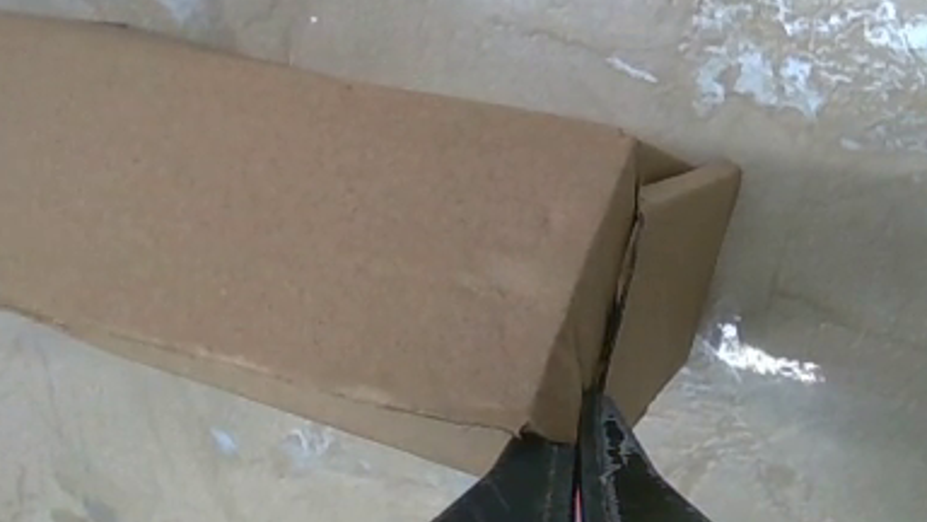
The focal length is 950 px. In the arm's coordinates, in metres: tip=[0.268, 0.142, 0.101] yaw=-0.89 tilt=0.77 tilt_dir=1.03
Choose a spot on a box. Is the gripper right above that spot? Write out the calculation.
Box: at (414, 271)
Going straight down, the gripper lands at: (642, 361)
Error right in the image ~ -0.015 m
Error up in the image ~ 0.025 m
Image right, in the arm's axes = (cos(yaw), sin(yaw)) = (cos(-0.89), sin(-0.89)) = (0.629, -0.777)
Image up, in the arm's axes = (-sin(yaw), cos(yaw)) = (0.777, 0.629)
Move = error right * image right + error up * image up = -0.015 * (0.629, -0.777) + 0.025 * (0.777, 0.629) = (0.010, 0.027) m
Goal = tip + move = (0.268, 0.142) + (0.010, 0.027) = (0.278, 0.169) m
Length of the move = sqrt(0.010**2 + 0.027**2) = 0.029 m
Lined up (within 0.02 m)? 0.029 >= 0.02, so no
